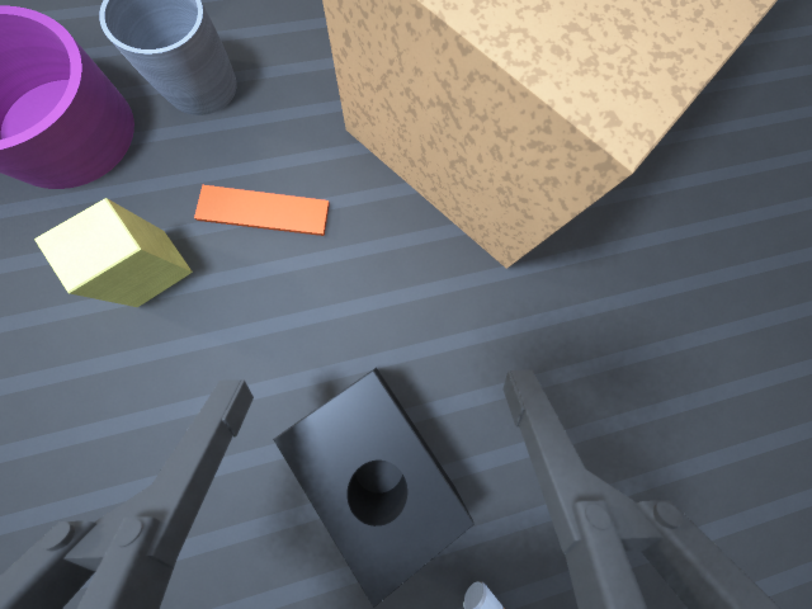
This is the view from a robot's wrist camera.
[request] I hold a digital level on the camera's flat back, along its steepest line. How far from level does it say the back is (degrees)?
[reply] 11
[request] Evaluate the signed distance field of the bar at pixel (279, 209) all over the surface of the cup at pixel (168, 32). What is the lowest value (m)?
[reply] 0.045
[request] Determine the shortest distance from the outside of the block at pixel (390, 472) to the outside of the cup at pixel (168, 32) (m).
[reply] 0.171
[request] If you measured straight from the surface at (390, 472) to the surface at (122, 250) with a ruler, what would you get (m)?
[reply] 0.150
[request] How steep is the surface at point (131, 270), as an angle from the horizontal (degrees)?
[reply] 90
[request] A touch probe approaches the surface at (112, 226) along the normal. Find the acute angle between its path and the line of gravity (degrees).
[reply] 0
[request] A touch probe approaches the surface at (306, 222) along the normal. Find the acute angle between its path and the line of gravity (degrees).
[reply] 0
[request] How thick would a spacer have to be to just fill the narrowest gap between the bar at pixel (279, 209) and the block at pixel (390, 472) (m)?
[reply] 0.077
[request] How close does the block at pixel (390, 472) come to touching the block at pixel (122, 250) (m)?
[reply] 0.095
